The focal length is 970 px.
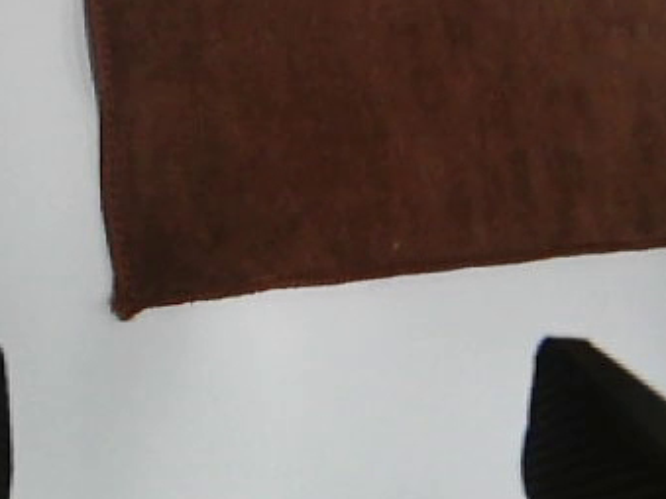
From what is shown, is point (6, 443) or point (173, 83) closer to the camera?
point (6, 443)

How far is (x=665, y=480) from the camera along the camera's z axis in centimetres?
9.1

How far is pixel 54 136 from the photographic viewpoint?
23.5 cm

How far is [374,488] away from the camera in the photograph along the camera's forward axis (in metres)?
0.289

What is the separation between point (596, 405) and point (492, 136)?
0.732 ft

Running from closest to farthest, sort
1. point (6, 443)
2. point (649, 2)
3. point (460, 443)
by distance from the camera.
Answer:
point (6, 443) → point (460, 443) → point (649, 2)

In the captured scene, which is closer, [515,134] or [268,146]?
[268,146]

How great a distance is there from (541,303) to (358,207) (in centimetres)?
8.1

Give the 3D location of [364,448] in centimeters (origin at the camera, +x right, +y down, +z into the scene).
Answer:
(0.9, 5.7, 28.7)

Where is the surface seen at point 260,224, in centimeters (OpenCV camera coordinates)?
(-2.0, -0.7, 26.7)

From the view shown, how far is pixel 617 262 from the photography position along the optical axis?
354 millimetres

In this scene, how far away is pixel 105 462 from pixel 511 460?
5.44 inches

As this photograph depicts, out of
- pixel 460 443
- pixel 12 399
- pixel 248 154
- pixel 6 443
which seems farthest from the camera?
pixel 460 443

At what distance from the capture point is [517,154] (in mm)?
326

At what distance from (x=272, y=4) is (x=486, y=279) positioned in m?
0.112

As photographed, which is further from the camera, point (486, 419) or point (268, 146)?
point (486, 419)

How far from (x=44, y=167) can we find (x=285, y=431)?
0.098 meters

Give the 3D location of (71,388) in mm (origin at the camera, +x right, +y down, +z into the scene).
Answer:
(-64, 34, 237)

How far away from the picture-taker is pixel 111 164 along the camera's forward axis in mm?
243

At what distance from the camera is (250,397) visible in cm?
26.6

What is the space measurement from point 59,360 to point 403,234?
0.112 m

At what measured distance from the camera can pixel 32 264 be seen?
0.759 ft

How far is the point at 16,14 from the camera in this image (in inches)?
9.09
